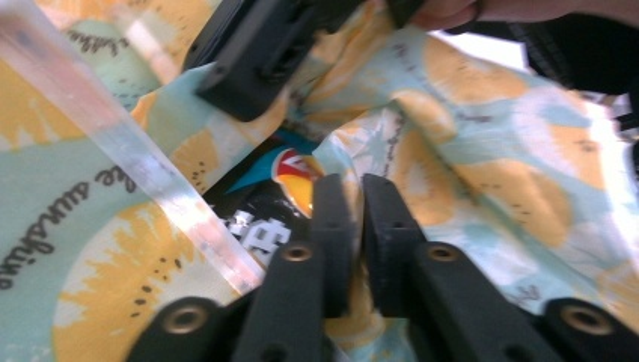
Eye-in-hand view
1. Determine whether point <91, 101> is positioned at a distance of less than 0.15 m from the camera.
yes
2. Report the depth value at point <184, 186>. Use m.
0.083 m from the camera.
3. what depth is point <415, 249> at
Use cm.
Somewhere near 7.1 cm.
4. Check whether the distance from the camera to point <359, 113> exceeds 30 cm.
no
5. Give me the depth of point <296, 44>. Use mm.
Somewhere near 109 mm.
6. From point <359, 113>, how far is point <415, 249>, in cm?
About 8.7 cm apart.
